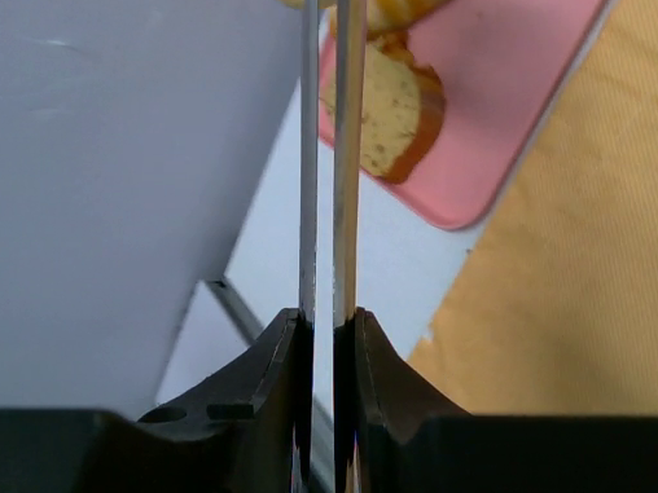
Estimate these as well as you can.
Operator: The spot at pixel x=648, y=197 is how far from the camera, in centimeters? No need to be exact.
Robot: Approx. 27 cm.
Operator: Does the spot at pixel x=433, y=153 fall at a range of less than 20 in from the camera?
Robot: Yes.
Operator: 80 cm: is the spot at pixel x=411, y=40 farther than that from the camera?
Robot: No.
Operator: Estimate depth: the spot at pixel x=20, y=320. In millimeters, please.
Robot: Approx. 535 mm.
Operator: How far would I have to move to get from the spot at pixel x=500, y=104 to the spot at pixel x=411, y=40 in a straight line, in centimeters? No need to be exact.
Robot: Approx. 10 cm.
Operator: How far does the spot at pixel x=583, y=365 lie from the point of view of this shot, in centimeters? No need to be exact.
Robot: Approx. 29 cm.
